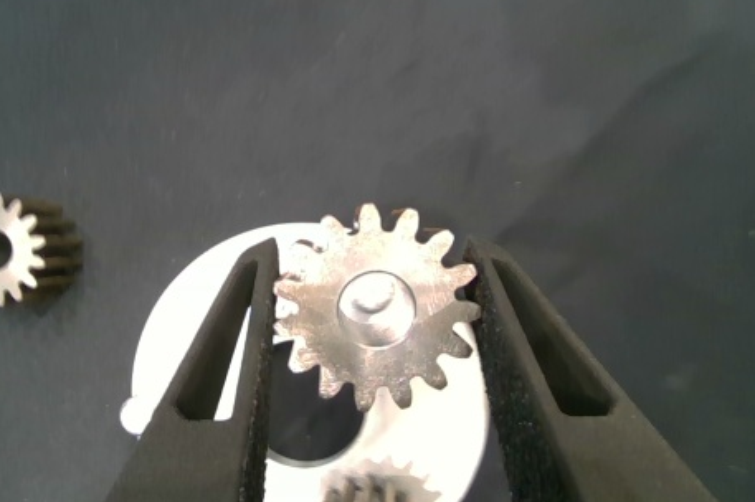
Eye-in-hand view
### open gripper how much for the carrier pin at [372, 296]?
15mm wide.

